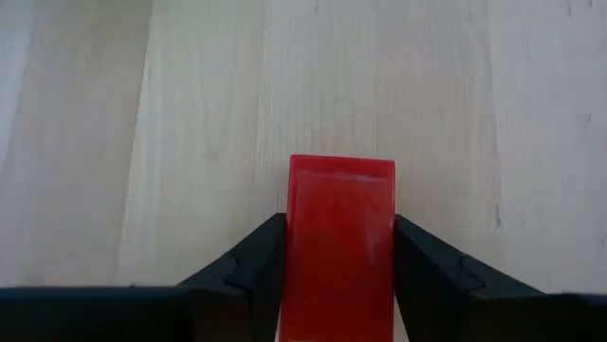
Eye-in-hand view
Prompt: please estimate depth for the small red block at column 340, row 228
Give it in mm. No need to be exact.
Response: approximately 95 mm

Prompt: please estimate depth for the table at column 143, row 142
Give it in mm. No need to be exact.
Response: approximately 113 mm

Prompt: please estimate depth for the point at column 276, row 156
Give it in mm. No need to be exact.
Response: approximately 113 mm

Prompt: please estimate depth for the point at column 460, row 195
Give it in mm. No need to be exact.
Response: approximately 111 mm

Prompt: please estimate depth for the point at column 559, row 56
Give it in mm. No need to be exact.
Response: approximately 120 mm

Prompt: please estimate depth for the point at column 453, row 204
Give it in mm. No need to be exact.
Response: approximately 111 mm

